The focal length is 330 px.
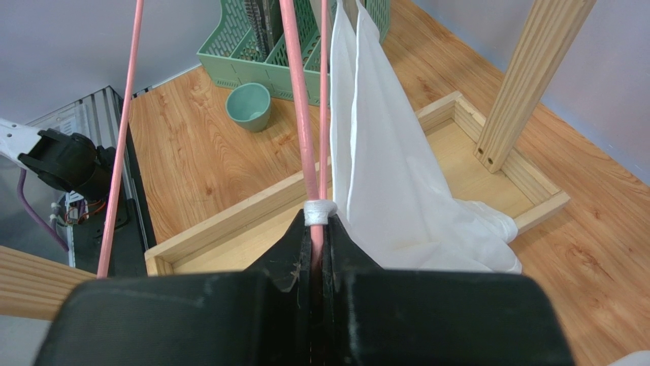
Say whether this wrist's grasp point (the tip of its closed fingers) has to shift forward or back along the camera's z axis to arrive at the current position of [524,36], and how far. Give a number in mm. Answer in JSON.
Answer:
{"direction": "forward", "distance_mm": 187}

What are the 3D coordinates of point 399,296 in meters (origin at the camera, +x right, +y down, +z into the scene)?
(0.008, 0.011, 0.033)

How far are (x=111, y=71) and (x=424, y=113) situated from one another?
2.400 ft

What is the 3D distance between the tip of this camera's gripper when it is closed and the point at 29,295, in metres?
0.253

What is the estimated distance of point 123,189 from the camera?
0.631 m

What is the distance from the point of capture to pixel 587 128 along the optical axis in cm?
51.9

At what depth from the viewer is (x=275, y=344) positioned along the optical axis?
47 mm

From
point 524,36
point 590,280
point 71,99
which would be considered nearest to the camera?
point 524,36

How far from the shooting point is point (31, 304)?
246 millimetres

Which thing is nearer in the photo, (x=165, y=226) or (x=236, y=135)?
(x=165, y=226)

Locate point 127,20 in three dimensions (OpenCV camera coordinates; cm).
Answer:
(-42.5, -35.6, 71.3)

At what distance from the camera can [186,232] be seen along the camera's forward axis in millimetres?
505

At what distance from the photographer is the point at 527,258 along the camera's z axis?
0.449 meters

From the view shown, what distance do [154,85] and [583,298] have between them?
0.960 m

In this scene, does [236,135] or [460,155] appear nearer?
[460,155]

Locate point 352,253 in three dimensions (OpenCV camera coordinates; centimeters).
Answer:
(0.9, 2.1, 9.5)

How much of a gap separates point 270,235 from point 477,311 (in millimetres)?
511

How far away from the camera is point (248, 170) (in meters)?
0.606

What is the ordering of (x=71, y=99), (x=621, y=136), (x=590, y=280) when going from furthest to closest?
(x=71, y=99) → (x=621, y=136) → (x=590, y=280)

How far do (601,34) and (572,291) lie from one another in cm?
34.6

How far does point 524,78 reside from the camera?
1.186ft

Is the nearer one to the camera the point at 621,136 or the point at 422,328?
the point at 422,328

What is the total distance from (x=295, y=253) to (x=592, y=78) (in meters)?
0.583

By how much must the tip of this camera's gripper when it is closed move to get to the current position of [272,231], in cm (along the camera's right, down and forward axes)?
(-7.8, 6.2, 38.1)

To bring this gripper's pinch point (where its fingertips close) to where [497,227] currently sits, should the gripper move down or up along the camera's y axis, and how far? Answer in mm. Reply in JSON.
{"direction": "down", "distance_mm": 41}

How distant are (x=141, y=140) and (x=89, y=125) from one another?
16.1 centimetres

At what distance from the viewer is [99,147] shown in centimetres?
68.4
